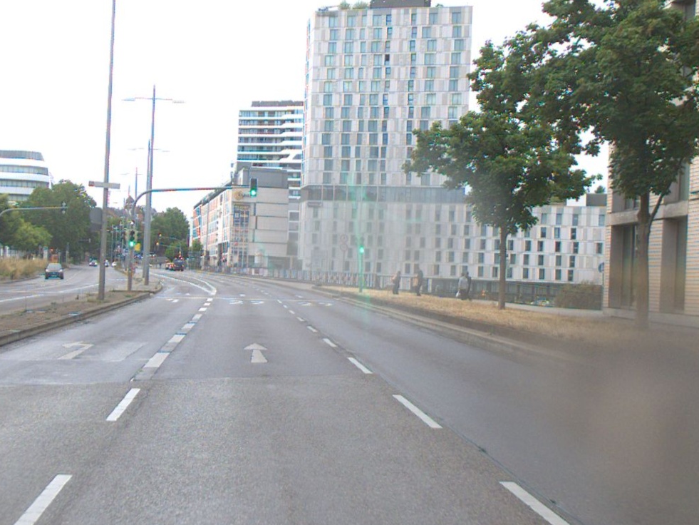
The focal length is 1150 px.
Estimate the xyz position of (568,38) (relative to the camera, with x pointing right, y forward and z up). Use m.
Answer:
(5.33, 28.59, 5.23)

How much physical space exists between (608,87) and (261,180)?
35.6 metres

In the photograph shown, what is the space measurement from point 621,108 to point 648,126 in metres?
2.47

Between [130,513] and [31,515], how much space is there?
625 mm

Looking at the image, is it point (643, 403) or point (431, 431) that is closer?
point (431, 431)

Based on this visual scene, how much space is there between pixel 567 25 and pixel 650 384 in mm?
15419

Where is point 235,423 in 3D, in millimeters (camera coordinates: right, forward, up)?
(-1147, 11546, -1543)

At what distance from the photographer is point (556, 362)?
64.3 feet

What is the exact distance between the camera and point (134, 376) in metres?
16.1

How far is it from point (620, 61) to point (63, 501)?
68.7 feet

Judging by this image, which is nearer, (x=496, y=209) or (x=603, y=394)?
(x=603, y=394)

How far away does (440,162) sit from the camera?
4413cm

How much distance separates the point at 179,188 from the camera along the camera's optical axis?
200 feet

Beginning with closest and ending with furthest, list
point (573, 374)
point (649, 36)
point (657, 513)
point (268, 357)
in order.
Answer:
1. point (657, 513)
2. point (573, 374)
3. point (268, 357)
4. point (649, 36)

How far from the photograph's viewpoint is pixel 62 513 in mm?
7162

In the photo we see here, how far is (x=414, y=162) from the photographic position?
4424cm

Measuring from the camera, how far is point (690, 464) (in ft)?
32.0

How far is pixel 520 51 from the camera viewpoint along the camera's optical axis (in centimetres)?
2985

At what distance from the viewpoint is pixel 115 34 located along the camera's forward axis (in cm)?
4419

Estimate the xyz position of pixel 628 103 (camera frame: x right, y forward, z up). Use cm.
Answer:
(707, 2976, 383)

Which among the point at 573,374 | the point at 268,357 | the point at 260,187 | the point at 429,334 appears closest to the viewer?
the point at 573,374

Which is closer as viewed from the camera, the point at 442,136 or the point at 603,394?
the point at 603,394

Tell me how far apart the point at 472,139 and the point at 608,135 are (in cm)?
1482
